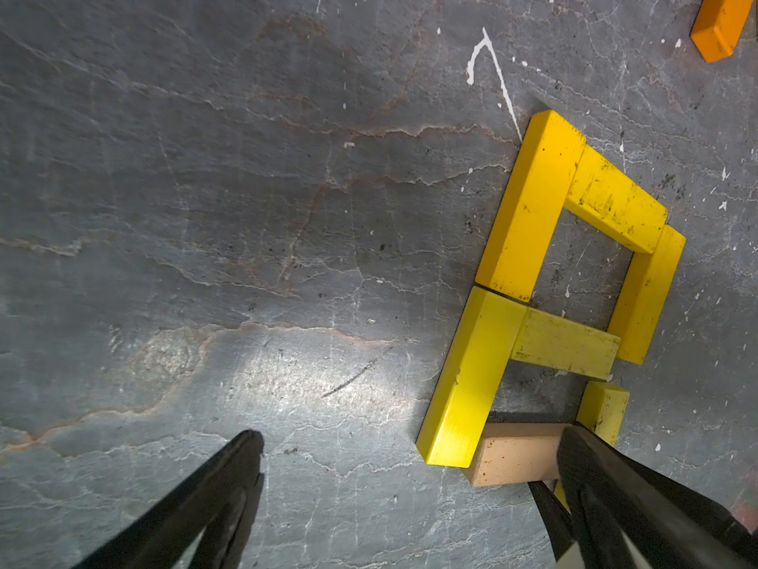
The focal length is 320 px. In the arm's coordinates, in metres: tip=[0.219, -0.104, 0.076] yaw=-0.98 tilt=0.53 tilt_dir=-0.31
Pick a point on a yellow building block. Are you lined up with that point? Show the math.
Yellow building block: pixel (528, 214)
Spot straight below the gripper: (355, 362)
Error right in the image ≈ 0.088 m
Error up in the image ≈ 0.067 m
Image right, in the arm's axes = (cos(yaw), sin(yaw)) = (cos(-0.98), sin(-0.98)) = (0.557, -0.830)
Image up, in the arm's axes = (-sin(yaw), cos(yaw)) = (0.830, 0.557)
Move = error right · image right + error up · image up = 0.088 · (0.557, -0.830) + 0.067 · (0.830, 0.557) = (0.105, -0.036) m
Goal = tip + move = (0.219, -0.104) + (0.105, -0.036) = (0.324, -0.140) m
Distance to move = √(0.105² + (-0.036)²) = 0.111 m
Lined up (within 0.02 m)? 0.111 ≥ 0.02, so no
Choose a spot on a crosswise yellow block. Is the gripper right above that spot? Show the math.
Crosswise yellow block: pixel (494, 315)
Spot straight below the gripper: (355, 362)
Error right in the image ≈ 0.071 m
Error up in the image ≈ 0.018 m
Image right, in the arm's axes = (cos(yaw), sin(yaw)) = (cos(-0.98), sin(-0.98)) = (0.557, -0.830)
Image up, in the arm's axes = (-sin(yaw), cos(yaw)) = (0.830, 0.557)
Move = error right · image right + error up · image up = 0.071 · (0.557, -0.830) + 0.018 · (0.830, 0.557) = (0.054, -0.049) m
Goal = tip + move = (0.219, -0.104) + (0.054, -0.049) = (0.273, -0.153) m
Distance to move = √(0.054² + (-0.049)²) = 0.073 m
Lined up (within 0.02 m)? 0.073 ≥ 0.02, so no
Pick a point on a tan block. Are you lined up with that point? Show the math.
Tan block: pixel (516, 449)
Spot straight below the gripper: (355, 362)
Error right in the image ≈ 0.093 m
Error up in the image ≈ -0.062 m
Image right, in the arm's axes = (cos(yaw), sin(yaw)) = (cos(-0.98), sin(-0.98)) = (0.557, -0.830)
Image up, in the arm's axes = (-sin(yaw), cos(yaw)) = (0.830, 0.557)
Move = error right · image right + error up · image up = 0.093 · (0.557, -0.830) + (-0.062) · (0.830, 0.557) = (0.000, -0.112) m
Goal = tip + move = (0.219, -0.104) + (0.000, -0.112) = (0.219, -0.216) m
Distance to move = √(0.000² + (-0.112)²) = 0.112 m
Lined up (within 0.02 m)? 0.112 ≥ 0.02, so no
